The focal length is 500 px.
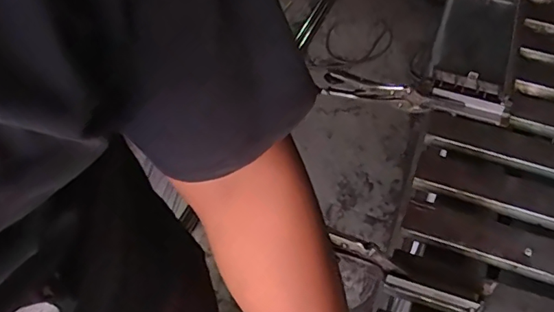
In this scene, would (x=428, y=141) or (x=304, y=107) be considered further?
(x=428, y=141)

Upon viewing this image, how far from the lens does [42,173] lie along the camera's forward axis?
0.827ft

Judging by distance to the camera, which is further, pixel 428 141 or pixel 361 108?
pixel 361 108

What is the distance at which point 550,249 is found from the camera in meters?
0.571

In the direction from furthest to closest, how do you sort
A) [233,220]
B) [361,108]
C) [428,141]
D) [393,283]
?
[361,108]
[428,141]
[393,283]
[233,220]

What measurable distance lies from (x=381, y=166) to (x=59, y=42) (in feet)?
4.967

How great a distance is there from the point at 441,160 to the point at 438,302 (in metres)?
0.199

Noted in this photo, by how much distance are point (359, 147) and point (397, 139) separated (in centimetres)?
14.1

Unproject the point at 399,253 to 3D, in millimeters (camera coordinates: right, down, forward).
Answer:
(148, 116, 587)

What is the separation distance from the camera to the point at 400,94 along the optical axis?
0.687 meters

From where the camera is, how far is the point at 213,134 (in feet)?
1.072

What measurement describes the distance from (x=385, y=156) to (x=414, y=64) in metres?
0.421

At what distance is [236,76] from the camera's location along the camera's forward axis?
0.312m

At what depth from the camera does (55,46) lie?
0.206m

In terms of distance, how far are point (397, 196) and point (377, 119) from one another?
0.268m

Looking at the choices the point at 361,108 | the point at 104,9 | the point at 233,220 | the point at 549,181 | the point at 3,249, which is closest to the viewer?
the point at 104,9

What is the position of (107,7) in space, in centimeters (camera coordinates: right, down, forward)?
(-7.3, -6.5, 22.7)

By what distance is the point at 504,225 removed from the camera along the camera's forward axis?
1.954 feet

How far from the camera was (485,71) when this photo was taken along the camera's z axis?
703 mm

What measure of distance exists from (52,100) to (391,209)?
1.444 metres

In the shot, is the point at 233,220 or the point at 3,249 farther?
the point at 233,220

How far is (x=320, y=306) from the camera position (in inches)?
16.07

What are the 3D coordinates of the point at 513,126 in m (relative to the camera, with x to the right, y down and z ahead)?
(0.338, -0.042, 0.678)
